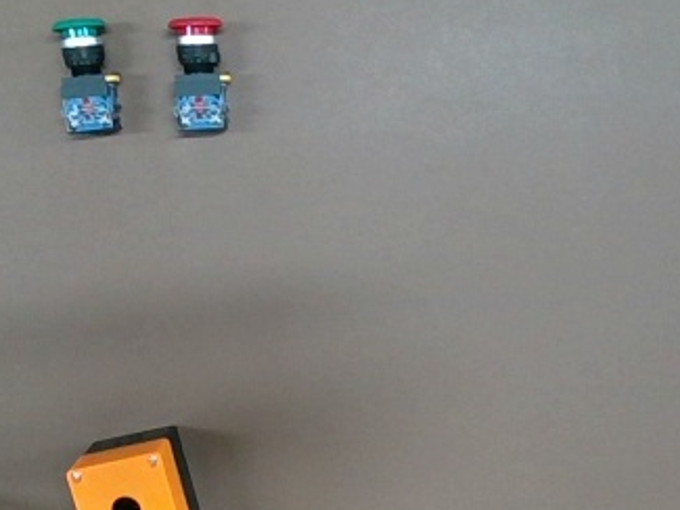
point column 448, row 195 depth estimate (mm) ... 618
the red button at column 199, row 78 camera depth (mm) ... 579
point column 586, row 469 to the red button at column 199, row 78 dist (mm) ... 426
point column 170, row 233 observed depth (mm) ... 624
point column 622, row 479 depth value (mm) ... 645
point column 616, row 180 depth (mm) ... 615
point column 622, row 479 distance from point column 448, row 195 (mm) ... 271
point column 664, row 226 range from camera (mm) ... 619
